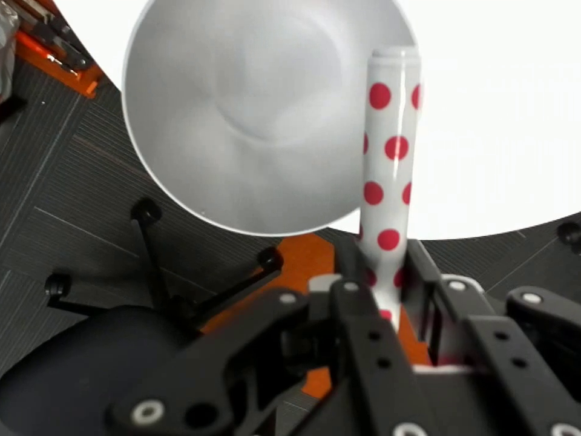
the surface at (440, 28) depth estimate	0.307 m
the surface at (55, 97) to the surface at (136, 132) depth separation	0.774 m
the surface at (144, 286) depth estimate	1.372 m
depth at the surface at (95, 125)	1.074 m
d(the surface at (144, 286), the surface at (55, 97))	0.604 m
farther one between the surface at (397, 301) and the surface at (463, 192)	The surface at (463, 192)
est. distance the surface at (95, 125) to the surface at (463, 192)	0.948 m
